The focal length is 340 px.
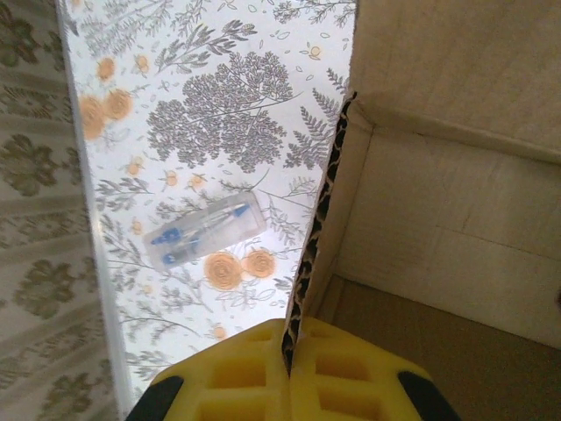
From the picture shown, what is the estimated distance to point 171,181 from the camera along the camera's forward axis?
34.5 centimetres

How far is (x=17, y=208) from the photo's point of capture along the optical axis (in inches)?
14.49

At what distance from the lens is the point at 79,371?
423mm

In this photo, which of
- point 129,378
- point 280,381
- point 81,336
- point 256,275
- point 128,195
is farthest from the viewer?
point 81,336

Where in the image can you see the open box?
[438,219]

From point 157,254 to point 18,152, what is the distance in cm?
20.1

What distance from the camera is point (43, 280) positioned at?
38.8 centimetres

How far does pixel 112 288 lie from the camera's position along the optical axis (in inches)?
15.28

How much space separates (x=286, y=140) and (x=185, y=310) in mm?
205

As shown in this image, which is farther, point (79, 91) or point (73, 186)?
point (73, 186)

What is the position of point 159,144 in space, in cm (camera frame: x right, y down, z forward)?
(-12.5, -6.7, 34.4)

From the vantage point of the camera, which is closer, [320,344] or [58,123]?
[320,344]

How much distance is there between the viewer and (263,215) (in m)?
0.32

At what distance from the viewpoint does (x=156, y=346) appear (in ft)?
1.23

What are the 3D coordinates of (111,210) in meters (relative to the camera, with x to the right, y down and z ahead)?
(-0.188, 0.000, 0.372)

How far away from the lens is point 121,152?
36.0cm

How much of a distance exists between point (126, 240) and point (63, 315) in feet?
0.45

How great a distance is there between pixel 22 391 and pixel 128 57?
0.37 meters
